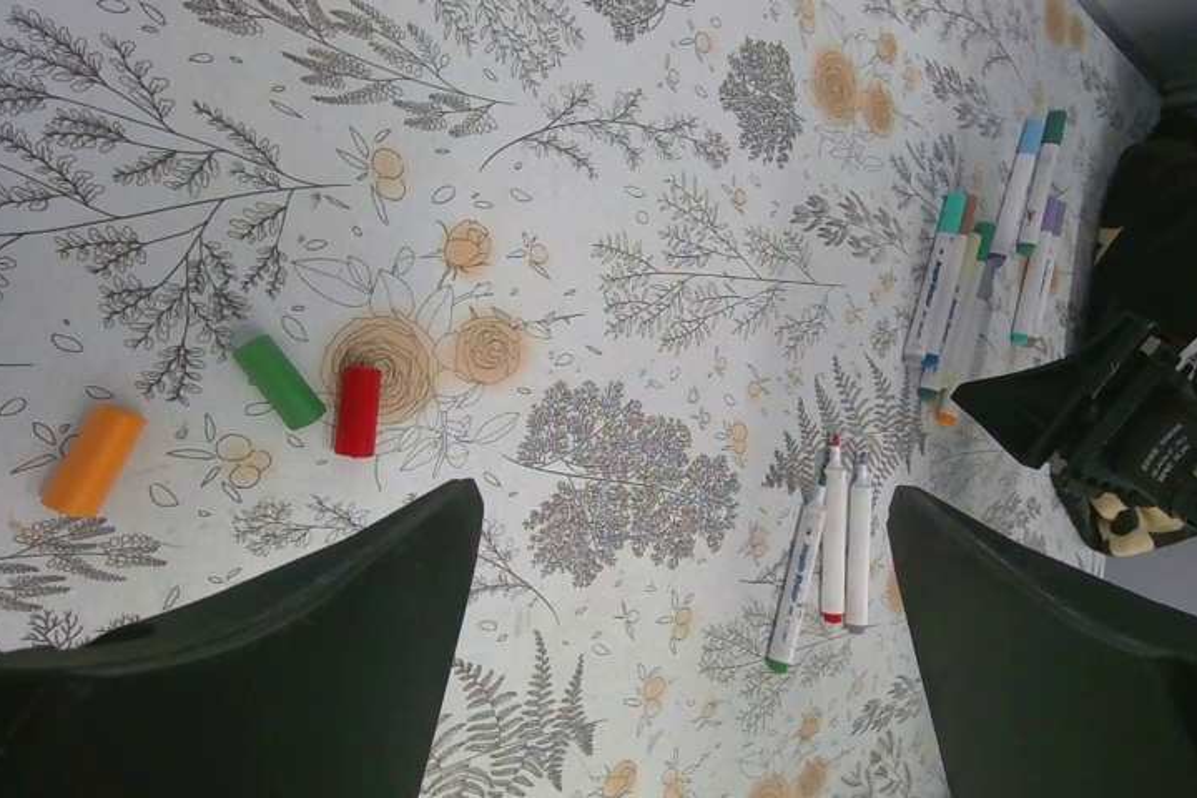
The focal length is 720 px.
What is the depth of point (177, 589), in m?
0.217
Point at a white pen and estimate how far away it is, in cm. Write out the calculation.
Location: (810, 522)
Edges: (777, 672), (819, 477)
Apparent span = √((819 - 777)² + (672 - 477)²) = 199 px
Actual span ≈ 11.0 cm
Distance = focal length × actual span / apparent span = 720 × 11.0 / 199 = 39.8 cm
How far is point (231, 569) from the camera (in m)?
0.226
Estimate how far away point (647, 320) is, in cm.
32.5
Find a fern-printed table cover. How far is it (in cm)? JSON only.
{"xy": [569, 206], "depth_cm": 29.3}
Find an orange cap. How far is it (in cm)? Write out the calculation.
Location: (95, 461)
Edges: (64, 513), (122, 410)
Apparent span = √((122 - 64)² + (513 - 410)²) = 118 px
Actual span ≈ 3.0 cm
Distance = focal length × actual span / apparent span = 720 × 3.0 / 118 = 18.3 cm
